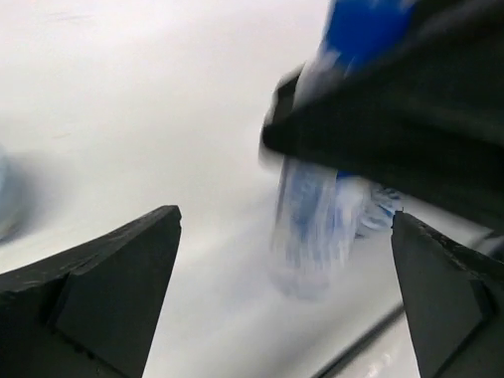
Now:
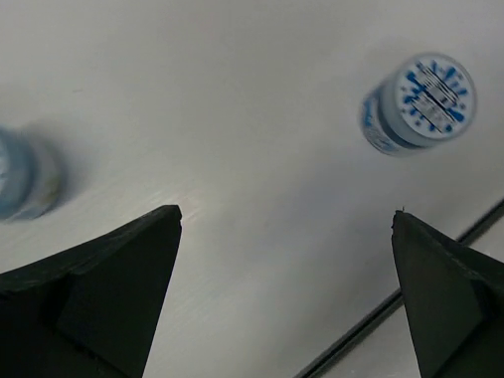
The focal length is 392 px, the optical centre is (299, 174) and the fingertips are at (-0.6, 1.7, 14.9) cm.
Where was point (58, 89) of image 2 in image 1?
[42, 127]
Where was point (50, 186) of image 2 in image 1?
[15, 217]
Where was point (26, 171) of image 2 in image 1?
[11, 194]
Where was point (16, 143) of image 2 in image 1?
[8, 166]
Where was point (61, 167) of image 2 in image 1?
[29, 201]
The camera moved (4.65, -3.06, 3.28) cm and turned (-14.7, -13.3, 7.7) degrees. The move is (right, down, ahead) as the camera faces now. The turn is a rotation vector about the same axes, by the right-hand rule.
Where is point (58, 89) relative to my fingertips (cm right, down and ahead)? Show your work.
Match in image 1: (42, 127)
Lens distortion: small
With the camera's turn undone = (42, 127) rotated by (14.7, 13.3, -7.7) degrees = (138, 59)
Parallax in x = 138 - 58 = 80 px
Pixels from centre = 138 - 299 = -161 px
Depth = (focal length * move right - pixels from centre * move ahead) / parallax = (392 * 4.65 - (-161) * 3.28) / 80 = (1822.8 - (-528.08)) / 80 = 2350.88 / 80 = 29.4 cm
Right of the camera ~ -18.3 cm
Down from the camera ~ -6.5 cm
From the fingertips = (right, down, depth) - fingertips = (-18.3, -6.5, 29.4) - (-0.6, 1.7, 14.9) = (-17.7, -8.2, 14.5) cm
Between the fingers? no
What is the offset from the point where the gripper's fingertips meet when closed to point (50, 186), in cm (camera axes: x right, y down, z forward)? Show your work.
Match in image 1: (15, 217)
Lens distortion: small
With the camera's turn undone = (15, 217) rotated by (14.7, 13.3, -7.7) degrees = (137, 144)
Parallax in x = 137 - 50 = 87 px
Pixels from centre = 137 - 299 = -162 px
Depth = (focal length * move right - pixels from centre * move ahead) / parallax = (392 * 4.65 - (-162) * 3.28) / 87 = (1822.8 - (-531.36)) / 87 = 2354.16 / 87 = 27.1 cm
Right of the camera ~ -17.5 cm
Down from the camera ~ 0.8 cm
From the fingertips = (right, down, depth) - fingertips = (-17.5, 0.8, 27.1) - (-0.6, 1.7, 14.9) = (-16.9, -0.9, 12.2) cm
Between the fingers? no
